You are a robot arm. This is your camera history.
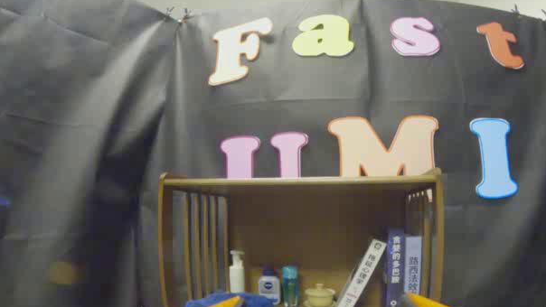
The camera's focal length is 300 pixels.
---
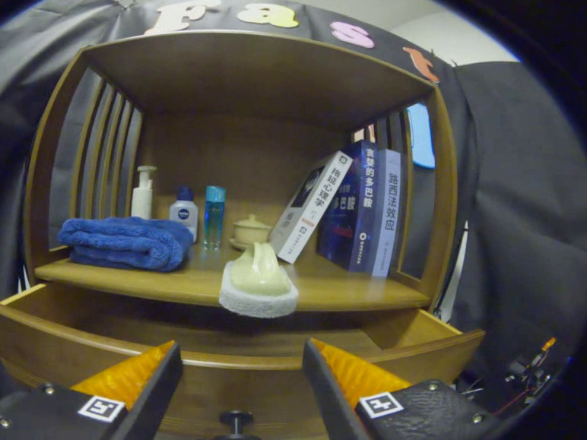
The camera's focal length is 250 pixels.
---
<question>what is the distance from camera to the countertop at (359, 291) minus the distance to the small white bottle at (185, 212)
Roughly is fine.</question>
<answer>Roughly -15 centimeters</answer>
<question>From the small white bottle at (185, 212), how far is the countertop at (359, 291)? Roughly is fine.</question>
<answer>Roughly 36 centimeters</answer>
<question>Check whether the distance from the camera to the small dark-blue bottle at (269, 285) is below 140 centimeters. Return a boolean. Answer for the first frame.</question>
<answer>True</answer>
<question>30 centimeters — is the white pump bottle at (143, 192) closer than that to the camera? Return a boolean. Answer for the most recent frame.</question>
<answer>False</answer>
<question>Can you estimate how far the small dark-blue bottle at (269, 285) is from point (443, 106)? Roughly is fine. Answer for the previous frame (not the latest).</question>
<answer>Roughly 84 centimeters</answer>
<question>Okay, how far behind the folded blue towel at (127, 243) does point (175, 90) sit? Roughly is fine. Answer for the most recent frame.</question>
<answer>Roughly 14 centimeters</answer>
